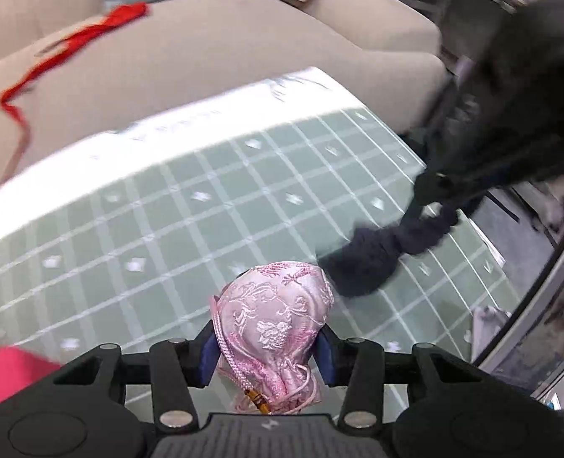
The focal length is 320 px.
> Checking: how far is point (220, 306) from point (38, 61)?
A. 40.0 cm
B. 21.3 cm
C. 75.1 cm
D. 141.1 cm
C
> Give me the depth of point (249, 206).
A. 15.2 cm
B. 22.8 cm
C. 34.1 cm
C
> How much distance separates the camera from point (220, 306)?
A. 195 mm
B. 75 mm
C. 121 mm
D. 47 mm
C
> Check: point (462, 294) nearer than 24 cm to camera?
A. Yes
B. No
B
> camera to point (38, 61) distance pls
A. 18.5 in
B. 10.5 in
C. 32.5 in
A
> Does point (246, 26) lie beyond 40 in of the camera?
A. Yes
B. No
B
